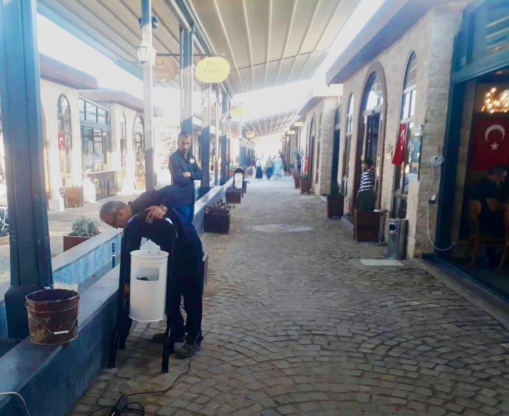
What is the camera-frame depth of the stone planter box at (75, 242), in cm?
572.3
